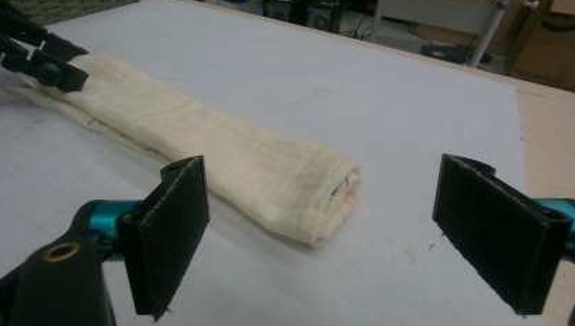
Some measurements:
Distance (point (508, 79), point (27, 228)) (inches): 21.4
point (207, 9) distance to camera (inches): 20.1
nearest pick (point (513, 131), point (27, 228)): point (27, 228)
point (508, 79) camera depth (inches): 16.5
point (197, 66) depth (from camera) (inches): 13.9
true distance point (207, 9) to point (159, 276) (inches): 21.0
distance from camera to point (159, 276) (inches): 2.8
